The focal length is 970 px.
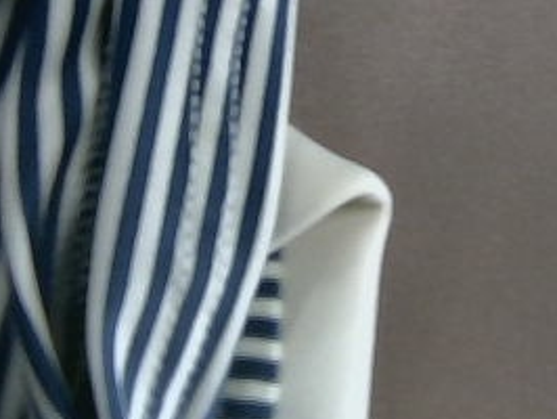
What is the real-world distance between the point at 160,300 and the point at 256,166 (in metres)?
0.026

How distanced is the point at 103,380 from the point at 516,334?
0.286 feet

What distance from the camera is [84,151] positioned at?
153mm

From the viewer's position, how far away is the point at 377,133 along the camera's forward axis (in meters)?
0.190

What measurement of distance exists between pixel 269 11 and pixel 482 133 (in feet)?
0.189

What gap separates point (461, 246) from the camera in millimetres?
194

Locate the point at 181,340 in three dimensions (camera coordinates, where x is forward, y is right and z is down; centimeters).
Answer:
(15.5, -1.5, 2.0)

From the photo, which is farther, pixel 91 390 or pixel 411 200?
pixel 411 200

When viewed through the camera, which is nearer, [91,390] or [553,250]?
[91,390]

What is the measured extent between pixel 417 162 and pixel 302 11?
0.124 feet

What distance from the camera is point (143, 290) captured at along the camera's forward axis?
0.152m

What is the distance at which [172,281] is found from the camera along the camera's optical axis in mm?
154

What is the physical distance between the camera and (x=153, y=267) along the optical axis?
0.499ft

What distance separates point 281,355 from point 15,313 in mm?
43

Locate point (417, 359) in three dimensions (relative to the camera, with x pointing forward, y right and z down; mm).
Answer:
(191, 27, 29)

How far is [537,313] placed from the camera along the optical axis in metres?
0.198

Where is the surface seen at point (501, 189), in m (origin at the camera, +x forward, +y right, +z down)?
(0.197, 0.046, -0.004)

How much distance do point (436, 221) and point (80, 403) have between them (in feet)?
0.254

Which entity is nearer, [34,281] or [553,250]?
[34,281]

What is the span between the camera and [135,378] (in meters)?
0.152

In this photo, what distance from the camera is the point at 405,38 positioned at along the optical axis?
19.3 centimetres
